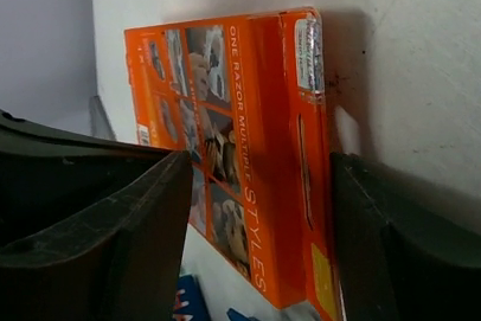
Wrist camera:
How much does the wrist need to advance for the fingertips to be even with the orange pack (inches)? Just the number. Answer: 0.8
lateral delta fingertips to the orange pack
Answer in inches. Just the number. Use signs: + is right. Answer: -0.3
